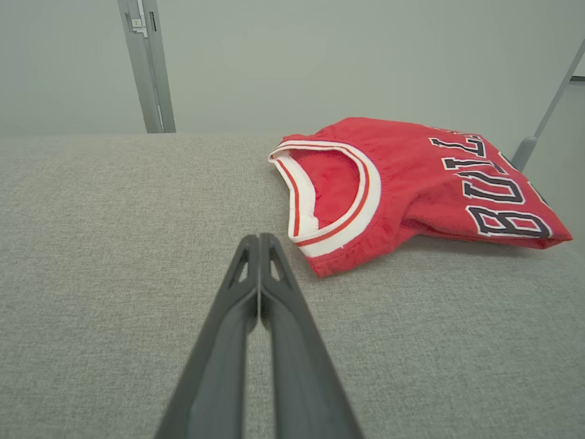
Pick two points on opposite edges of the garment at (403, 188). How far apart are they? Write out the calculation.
True size ≈ 20.7 cm
Endpoints: (289, 203), (521, 173)
Size in the image = √((521 - 289)² + (203 - 173)²) = 234 px
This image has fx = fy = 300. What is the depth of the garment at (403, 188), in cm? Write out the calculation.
Distance from the camera = focal length · true size / size in the image = 300 · 20.7 / 234 = 26.5 cm
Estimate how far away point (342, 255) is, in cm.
21.2
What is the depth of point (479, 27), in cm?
60.2
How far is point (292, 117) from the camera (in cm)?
70.4
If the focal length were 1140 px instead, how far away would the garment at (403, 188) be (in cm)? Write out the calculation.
Distance from the camera = focal length · true size / size in the image = 1140 · 20.7 / 234 = 100.8 cm
